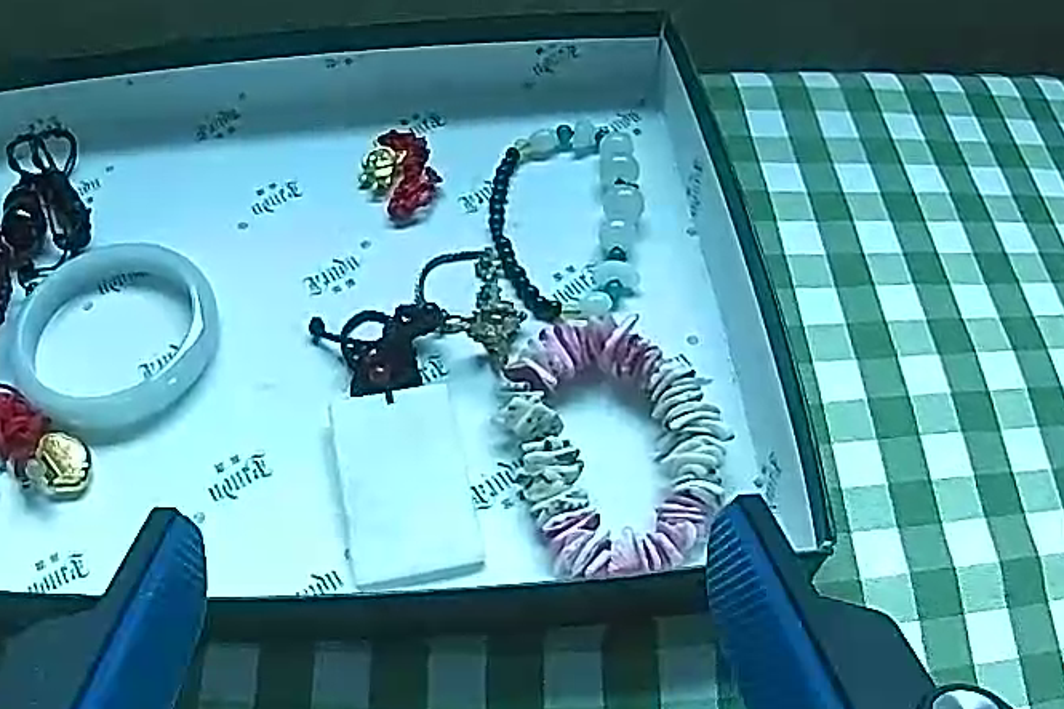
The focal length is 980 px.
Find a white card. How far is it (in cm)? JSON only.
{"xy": [404, 488], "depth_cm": 25.6}
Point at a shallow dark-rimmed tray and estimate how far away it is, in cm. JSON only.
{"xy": [736, 255], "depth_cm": 28.1}
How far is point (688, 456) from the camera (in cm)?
24.9
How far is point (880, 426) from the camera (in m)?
0.268
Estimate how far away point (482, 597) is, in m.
0.210
